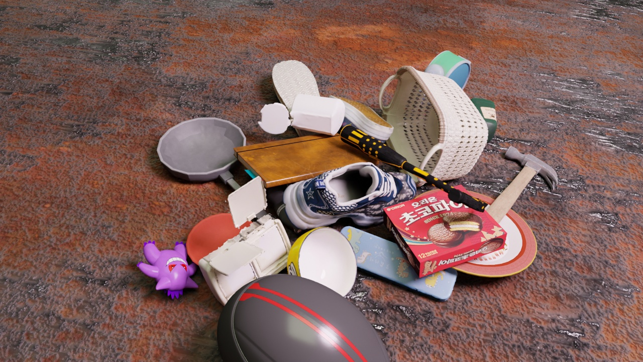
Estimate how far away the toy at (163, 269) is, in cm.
74.1
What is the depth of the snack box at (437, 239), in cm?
77.1
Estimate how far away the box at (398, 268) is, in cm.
77.5
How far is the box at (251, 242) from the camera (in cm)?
69.4
